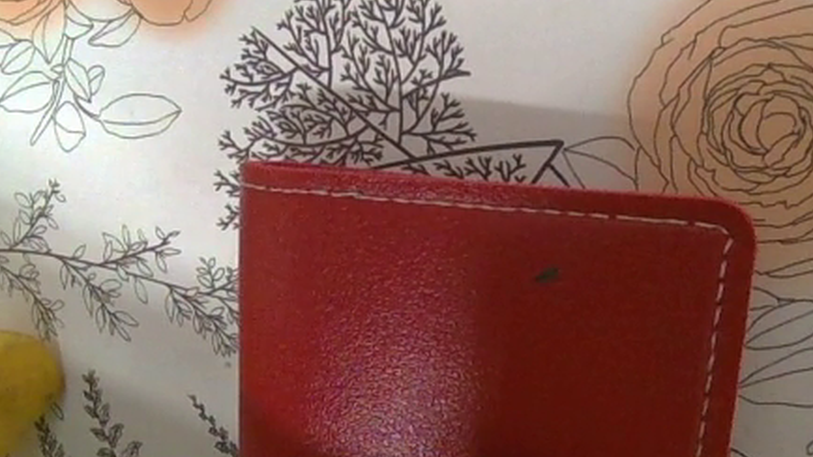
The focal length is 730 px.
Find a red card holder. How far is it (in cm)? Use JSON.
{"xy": [525, 349], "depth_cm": 9.4}
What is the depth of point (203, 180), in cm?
13.4
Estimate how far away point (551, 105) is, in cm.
10.6
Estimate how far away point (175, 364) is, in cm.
14.4
